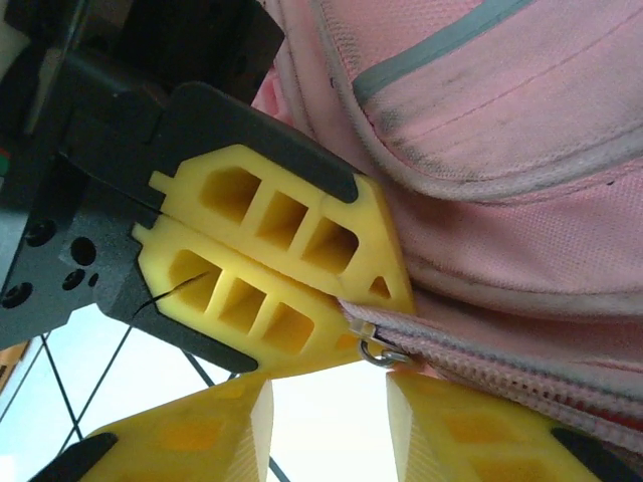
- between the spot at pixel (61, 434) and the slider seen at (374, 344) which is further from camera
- the spot at pixel (61, 434)
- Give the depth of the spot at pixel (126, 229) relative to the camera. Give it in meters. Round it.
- 0.08 meters
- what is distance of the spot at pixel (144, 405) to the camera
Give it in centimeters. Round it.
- 23 centimeters
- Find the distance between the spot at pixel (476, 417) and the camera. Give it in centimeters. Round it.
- 7 centimeters
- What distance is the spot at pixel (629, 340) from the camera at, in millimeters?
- 81 millimeters
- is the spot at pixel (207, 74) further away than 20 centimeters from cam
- no
